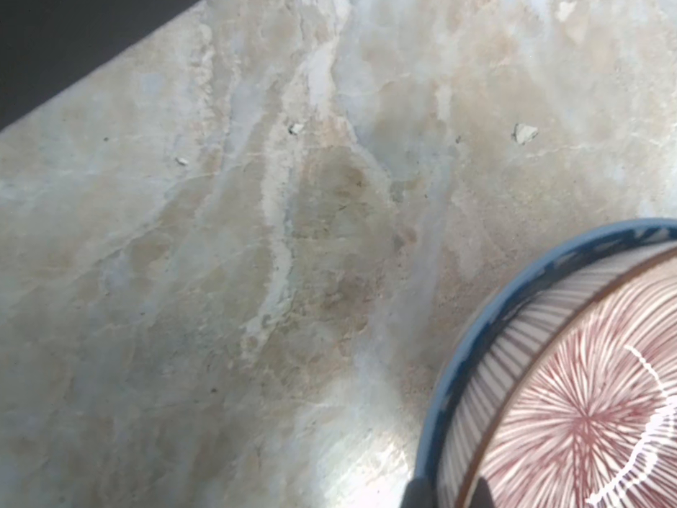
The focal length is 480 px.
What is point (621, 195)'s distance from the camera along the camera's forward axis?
157mm

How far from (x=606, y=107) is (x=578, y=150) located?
1.8 centimetres

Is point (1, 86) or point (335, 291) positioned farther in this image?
point (335, 291)

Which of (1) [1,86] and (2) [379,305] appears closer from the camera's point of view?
(1) [1,86]

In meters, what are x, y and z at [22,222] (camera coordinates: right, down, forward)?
(-0.083, -0.009, 0.154)

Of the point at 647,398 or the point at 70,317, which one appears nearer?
the point at 647,398

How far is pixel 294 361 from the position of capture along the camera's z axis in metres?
0.159

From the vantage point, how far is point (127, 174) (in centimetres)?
15.3

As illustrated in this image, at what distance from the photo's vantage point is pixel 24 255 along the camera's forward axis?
154 millimetres

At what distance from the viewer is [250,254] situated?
15.6 centimetres

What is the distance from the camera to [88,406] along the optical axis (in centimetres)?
15.8

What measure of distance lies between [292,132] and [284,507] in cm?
10.9

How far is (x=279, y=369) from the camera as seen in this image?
0.521 feet

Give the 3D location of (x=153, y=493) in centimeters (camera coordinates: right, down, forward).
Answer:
(-5.1, 6.5, 16.1)

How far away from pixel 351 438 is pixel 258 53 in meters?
0.116

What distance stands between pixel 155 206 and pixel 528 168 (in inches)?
4.60

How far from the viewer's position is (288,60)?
15.1 centimetres

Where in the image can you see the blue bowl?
(463,357)
